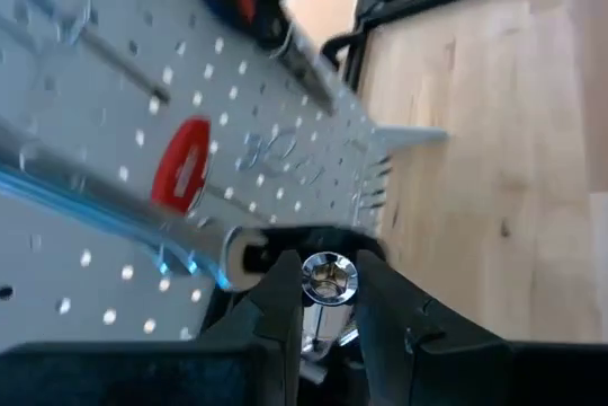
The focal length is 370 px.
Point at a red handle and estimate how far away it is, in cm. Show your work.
Pixel: (182, 167)
Edge pixels: (164, 152), (204, 172)
Span in the image = sqrt((204 - 164)**2 + (172 - 152)**2) = 45 px
Physical span ~ 2.6 cm
Depth = focal length * physical span / span in the image = 370 * 2.6 / 45 = 21.4 cm
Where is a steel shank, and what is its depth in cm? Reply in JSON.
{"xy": [70, 197], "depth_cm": 13.3}
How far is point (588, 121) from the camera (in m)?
0.37
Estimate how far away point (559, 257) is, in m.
0.33
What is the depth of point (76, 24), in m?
0.20
